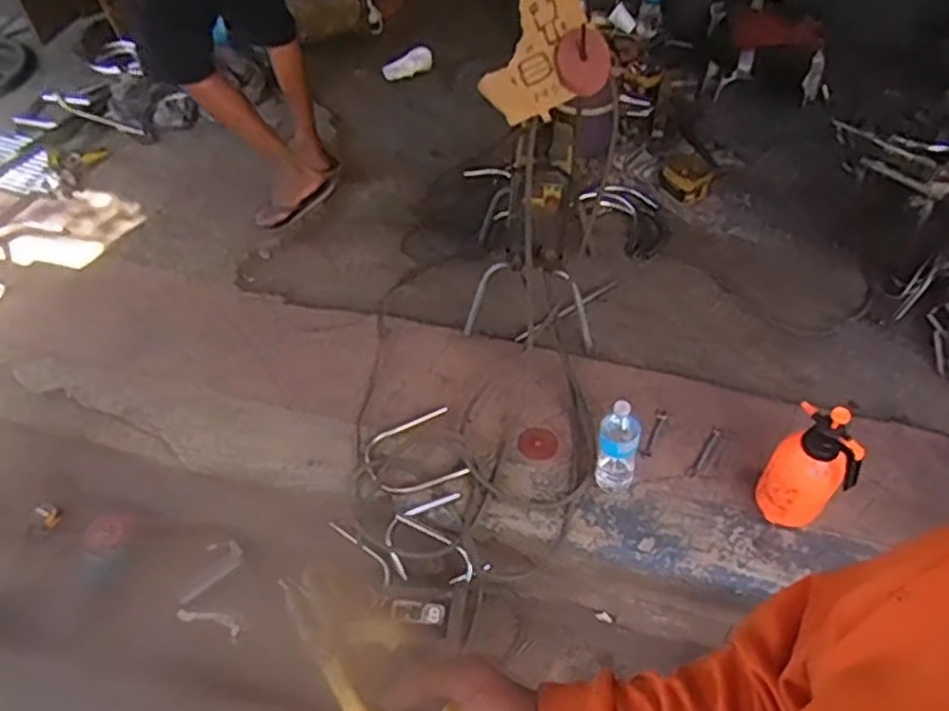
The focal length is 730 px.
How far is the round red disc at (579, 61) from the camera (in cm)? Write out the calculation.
Opposite edges: (585, 23), (585, 98)
Real span ≈ 14.7 cm
Span in pixels = 98 − 23 = 75 px
Distance = focal length × real span / span in pixels = 730 × 14.7 / 75 = 143.1 cm
